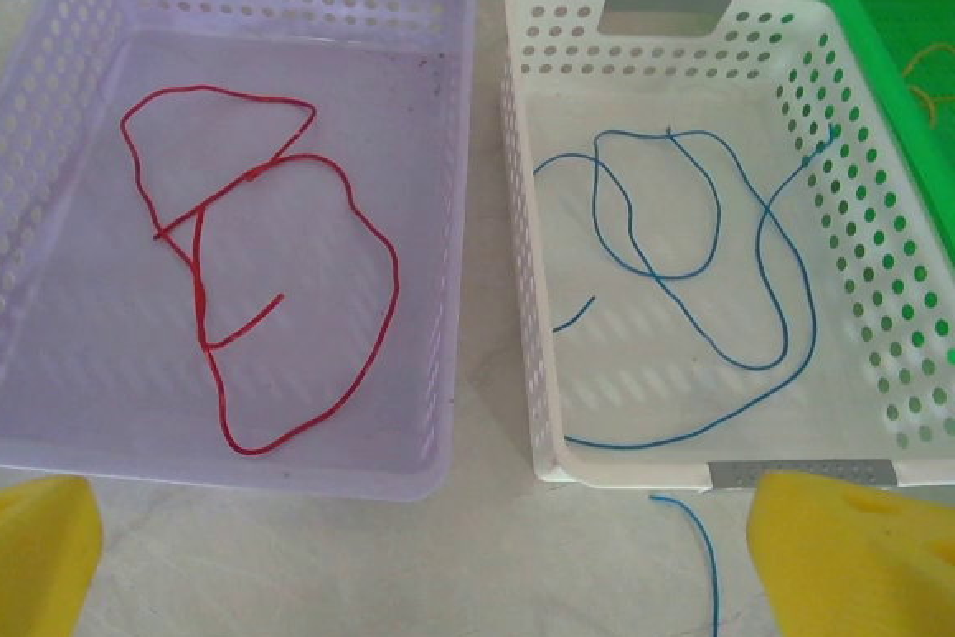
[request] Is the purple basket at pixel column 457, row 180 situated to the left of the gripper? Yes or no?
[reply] no
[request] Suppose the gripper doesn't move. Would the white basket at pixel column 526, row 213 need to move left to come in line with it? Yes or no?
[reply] yes
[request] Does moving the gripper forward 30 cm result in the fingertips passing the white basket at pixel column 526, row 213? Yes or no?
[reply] yes
